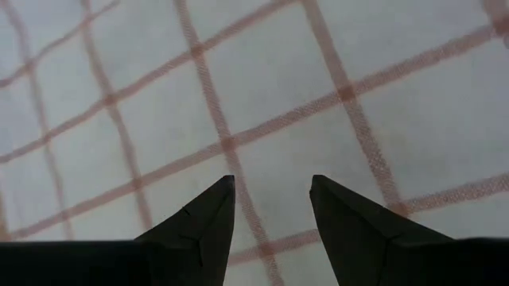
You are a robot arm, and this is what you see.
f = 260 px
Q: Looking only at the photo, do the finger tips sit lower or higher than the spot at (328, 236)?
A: higher
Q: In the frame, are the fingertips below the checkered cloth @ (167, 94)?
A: yes
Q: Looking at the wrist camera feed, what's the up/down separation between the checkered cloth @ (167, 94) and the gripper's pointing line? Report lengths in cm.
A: up: 2.4
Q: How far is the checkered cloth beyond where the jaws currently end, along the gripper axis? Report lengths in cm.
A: 9.1
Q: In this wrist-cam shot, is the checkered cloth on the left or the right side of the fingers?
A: left
